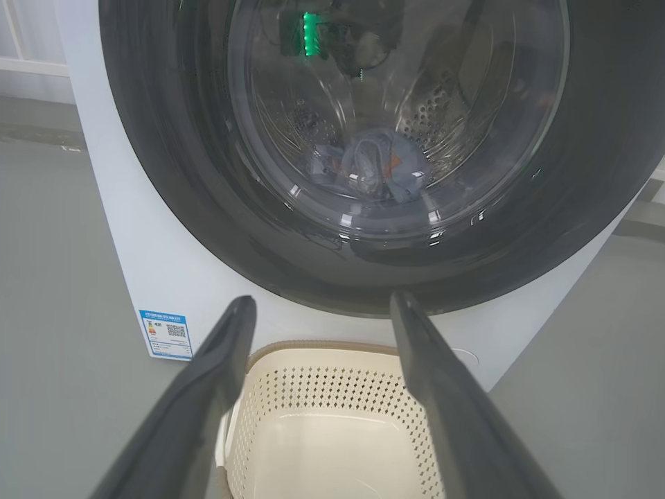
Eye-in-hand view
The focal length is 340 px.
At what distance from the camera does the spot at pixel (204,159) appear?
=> 32.0 cm
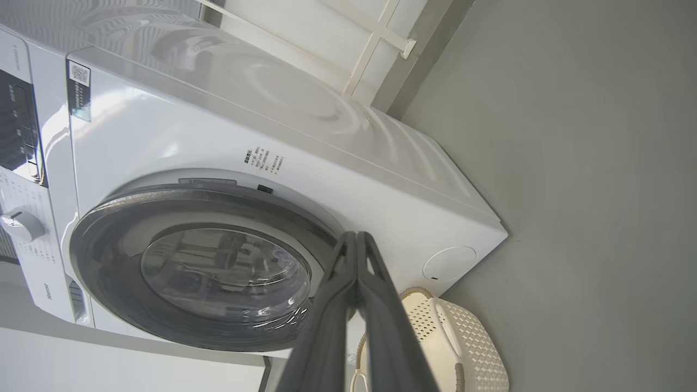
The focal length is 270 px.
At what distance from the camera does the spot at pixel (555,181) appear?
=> 43.7 cm
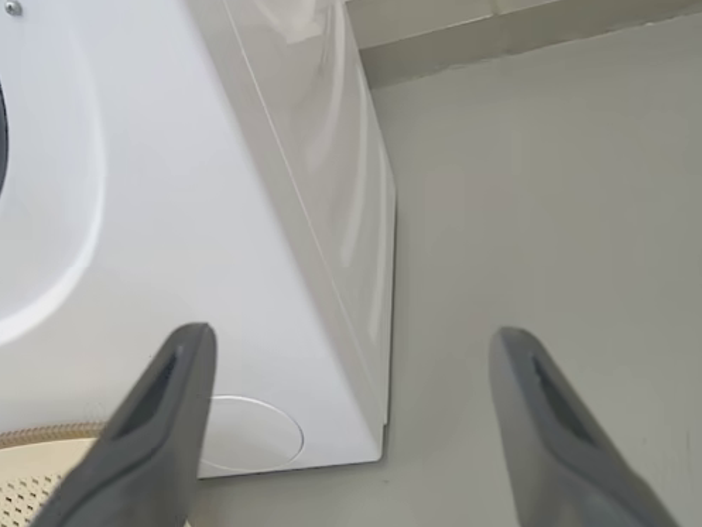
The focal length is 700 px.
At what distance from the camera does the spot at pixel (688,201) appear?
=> 69.3 cm
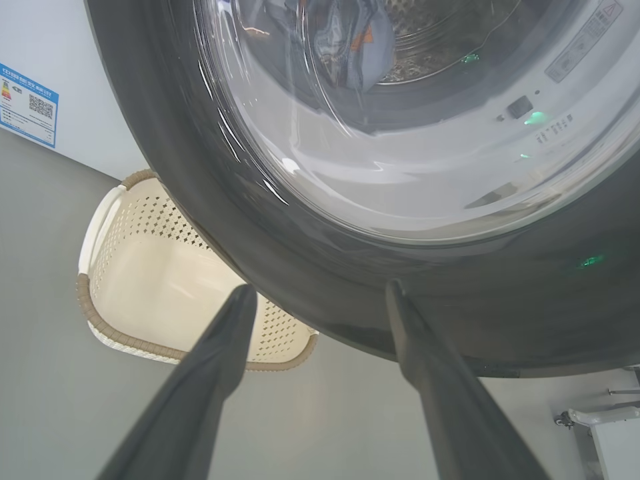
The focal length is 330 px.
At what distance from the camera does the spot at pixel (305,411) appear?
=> 52.6 cm
